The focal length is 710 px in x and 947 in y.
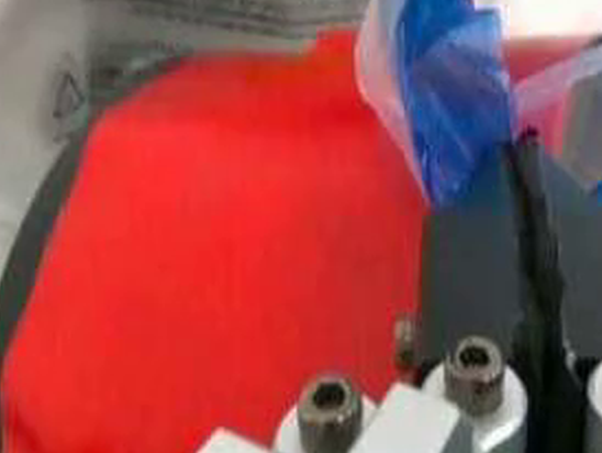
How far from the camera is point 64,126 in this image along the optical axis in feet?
1.263

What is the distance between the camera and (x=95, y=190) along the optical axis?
226mm

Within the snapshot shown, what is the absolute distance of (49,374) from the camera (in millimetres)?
217

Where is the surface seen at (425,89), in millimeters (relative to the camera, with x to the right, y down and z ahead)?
(26, -21, 147)

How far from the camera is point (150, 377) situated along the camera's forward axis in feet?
0.679

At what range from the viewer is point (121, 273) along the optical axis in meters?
0.217

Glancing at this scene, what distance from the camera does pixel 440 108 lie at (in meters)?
0.145

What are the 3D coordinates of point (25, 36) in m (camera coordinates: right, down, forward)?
(-0.117, -0.063, 0.341)

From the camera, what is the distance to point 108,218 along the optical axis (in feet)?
0.730

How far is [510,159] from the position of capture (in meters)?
0.135

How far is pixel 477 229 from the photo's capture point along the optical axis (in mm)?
119

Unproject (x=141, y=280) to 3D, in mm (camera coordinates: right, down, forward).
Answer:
(-43, 11, 214)

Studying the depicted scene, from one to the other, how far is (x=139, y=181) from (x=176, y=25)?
0.614 ft
